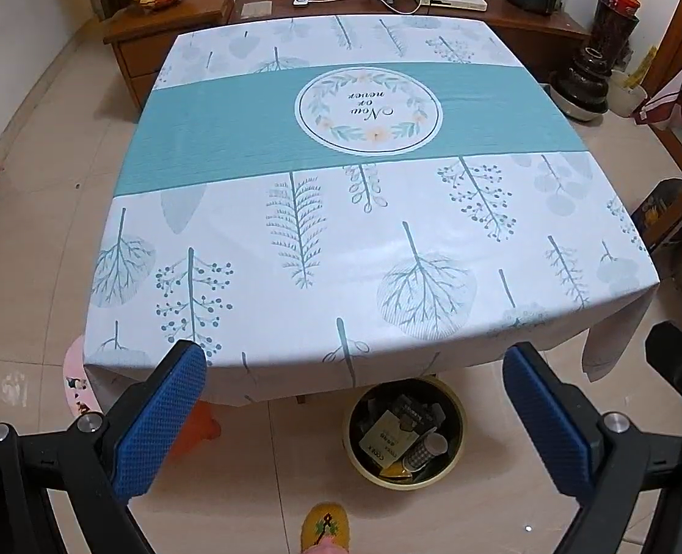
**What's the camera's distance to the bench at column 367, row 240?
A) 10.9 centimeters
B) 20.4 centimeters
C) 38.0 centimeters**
C) 38.0 centimeters

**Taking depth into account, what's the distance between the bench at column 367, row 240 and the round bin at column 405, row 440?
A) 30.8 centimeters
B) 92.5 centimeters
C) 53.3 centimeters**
C) 53.3 centimeters

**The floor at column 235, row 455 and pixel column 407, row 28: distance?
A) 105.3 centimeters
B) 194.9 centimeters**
A) 105.3 centimeters

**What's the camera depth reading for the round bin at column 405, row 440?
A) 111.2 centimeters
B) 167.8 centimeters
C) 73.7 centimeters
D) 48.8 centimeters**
C) 73.7 centimeters

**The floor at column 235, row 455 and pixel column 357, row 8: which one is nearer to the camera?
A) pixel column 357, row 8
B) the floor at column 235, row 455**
B) the floor at column 235, row 455

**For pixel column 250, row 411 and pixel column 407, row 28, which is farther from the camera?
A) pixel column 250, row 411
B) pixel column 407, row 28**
A) pixel column 250, row 411

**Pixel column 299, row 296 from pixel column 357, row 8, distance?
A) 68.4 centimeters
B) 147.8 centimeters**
B) 147.8 centimeters

